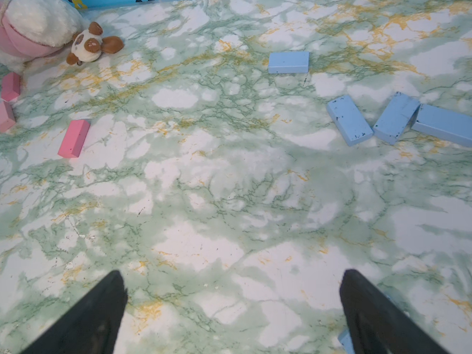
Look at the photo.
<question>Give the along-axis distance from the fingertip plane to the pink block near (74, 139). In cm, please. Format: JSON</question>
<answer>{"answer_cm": 28.9}</answer>
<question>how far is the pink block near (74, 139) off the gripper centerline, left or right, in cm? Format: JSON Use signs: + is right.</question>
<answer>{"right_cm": -25.1}</answer>
